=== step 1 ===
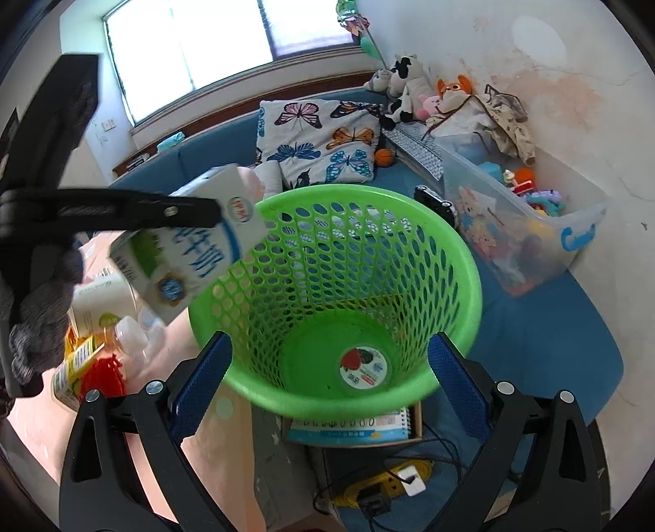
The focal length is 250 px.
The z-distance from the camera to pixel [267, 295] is 32.5 cm.
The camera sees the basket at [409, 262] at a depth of 31.0 cm.
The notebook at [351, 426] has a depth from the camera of 32.9 cm.
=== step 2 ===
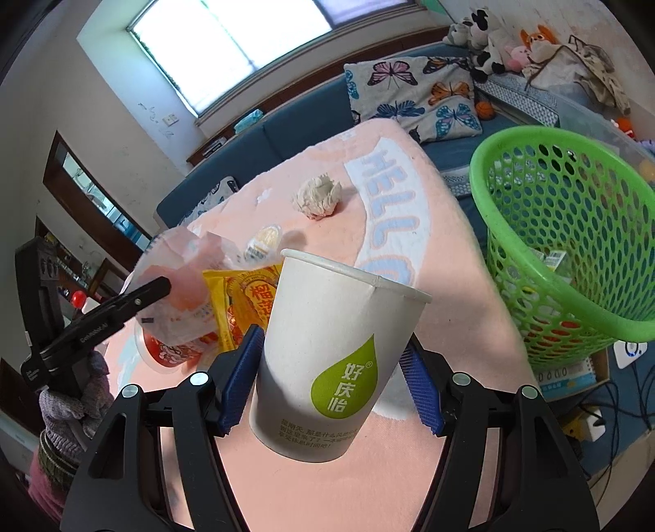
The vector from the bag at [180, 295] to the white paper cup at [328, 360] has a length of 18.2 cm.
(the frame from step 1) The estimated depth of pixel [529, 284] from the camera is 43.9 cm.
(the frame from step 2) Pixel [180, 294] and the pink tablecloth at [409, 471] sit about 23.1 cm from each other.
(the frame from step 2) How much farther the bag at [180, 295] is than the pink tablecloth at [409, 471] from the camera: 8.8 cm.
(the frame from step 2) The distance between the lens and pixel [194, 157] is 150.3 cm.
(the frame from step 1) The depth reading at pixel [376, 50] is 106.6 cm.
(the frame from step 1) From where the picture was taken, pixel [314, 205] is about 32.1 cm away.
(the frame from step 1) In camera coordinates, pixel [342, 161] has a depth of 100.4 cm.
